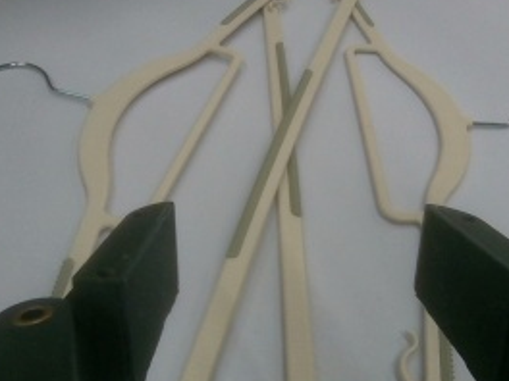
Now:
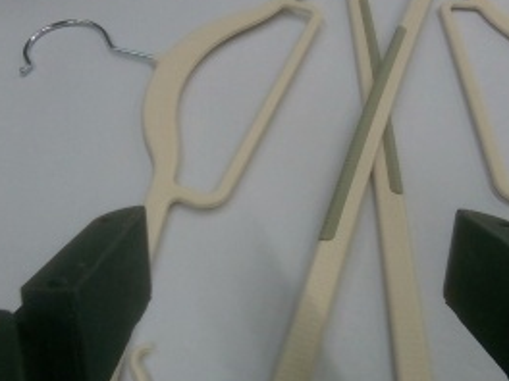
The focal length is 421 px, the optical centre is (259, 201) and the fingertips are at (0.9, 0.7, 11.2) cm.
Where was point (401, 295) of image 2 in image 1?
[294, 302]
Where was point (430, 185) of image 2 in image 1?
[325, 208]
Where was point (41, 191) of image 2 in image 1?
out of view
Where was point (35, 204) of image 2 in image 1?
out of view
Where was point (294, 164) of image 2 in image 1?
[209, 192]
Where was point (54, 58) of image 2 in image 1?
out of view
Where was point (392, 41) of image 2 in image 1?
[300, 82]
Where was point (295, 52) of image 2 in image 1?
[217, 92]
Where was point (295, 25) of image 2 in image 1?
[219, 68]
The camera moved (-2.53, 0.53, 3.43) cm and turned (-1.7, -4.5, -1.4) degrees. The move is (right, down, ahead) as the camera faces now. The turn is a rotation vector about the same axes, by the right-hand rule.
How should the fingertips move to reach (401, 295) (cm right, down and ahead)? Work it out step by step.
Match in image 1: (294, 302)
Lens distortion: small
Corrected for the turn = (294, 302) rotated by (1.7, 4.5, 1.4) degrees = (325, 291)
Disparity in x = 325 - 401 = -76 px
Pixels from centre = 325 - 259 = 66 px
Depth = (focal length × move right - pixels from centre × move ahead) / disparity = (421 × (-2.53) - 66 × 3.43) / (-76) = (-1065.13 - 226.38) / (-76) = -1291.51 / (-76) = 17.0 cm
Right of the camera = (x - centre x) × depth / focal length = (401 - 259) × 17.0 / 421 = 5.7 cm
Down from the camera = (y - centre y) × depth / focal length = (295 - 201) × 17.0 / 421 = 3.8 cm
Offset = (right, down, depth) - fingertips = (5.7, 3.8, 17.0) - (0.9, 0.7, 11.2) = (4.8, 3.1, 5.8) cm
If I closed now, would that point be between the fingertips? no
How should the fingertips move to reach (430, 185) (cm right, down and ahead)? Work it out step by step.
Match in image 1: (325, 208)
Lens distortion: small
Corrected for the turn = (325, 208) rotated by (1.7, 4.5, 1.4) degrees = (359, 198)
Disparity in x = 359 - 430 = -71 px
Pixels from centre = 359 - 259 = 100 px
Depth = (focal length × move right - pixels from centre × move ahead) / disparity = (421 × (-2.53) - 100 × 3.43) / (-71) = (-1065.13 - 343) / (-71) = -1408.13 / (-71) = 19.8 cm
Right of the camera = (x - centre x) × depth / focal length = (430 - 259) × 19.8 / 421 = 8.0 cm
Down from the camera = (y - centre y) × depth / focal length = (185 - 201) × 19.8 / 421 = -0.8 cm
Offset = (right, down, depth) - fingertips = (8.0, -0.8, 19.8) - (0.9, 0.7, 11.2) = (7.1, -1.5, 8.6) cm
If I closed now, would that point be between the fingertips? no
